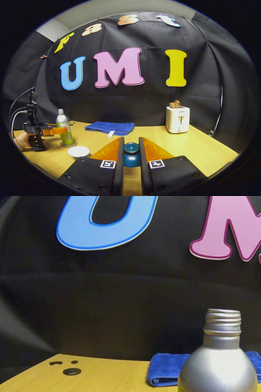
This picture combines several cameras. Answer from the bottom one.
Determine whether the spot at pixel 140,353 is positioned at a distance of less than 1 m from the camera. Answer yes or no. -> yes
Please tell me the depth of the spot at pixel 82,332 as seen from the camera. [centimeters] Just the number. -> 52.0
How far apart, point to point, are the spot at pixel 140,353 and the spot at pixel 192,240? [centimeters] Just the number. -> 38.2
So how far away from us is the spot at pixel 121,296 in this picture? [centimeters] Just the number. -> 48.1
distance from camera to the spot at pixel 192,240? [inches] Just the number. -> 16.8
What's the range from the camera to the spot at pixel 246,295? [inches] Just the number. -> 16.2
